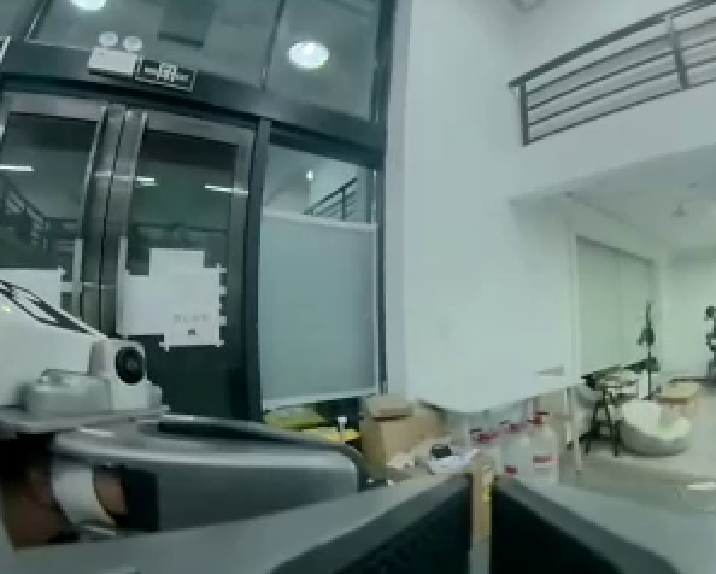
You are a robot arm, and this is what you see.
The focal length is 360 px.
- How much distance separates the camera from pixel (x=162, y=196)?
- 7.0 feet.
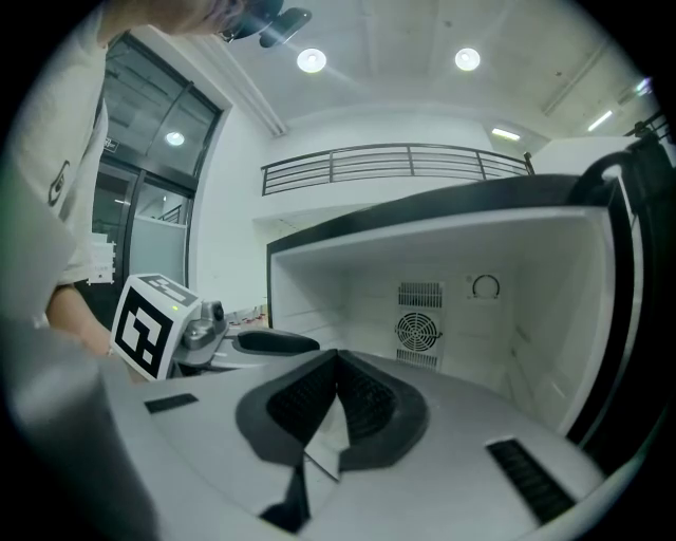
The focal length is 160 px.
- How much distance separates the camera from the dial at (x=485, y=286)?
- 0.7 feet.
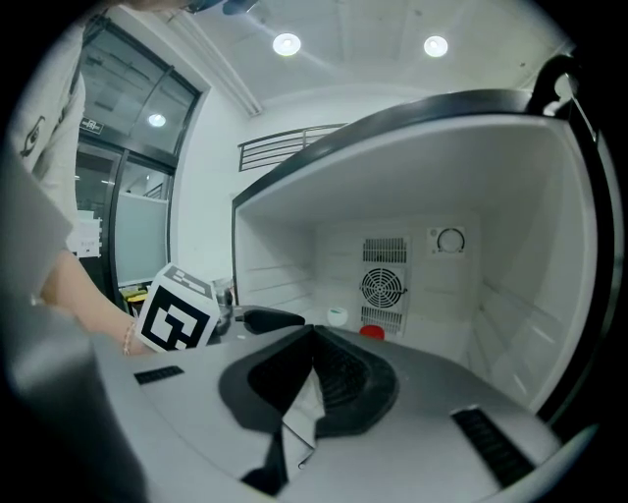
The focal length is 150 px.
- How much distance separates the camera from the white cap at (x=336, y=315)?
- 0.7 feet.
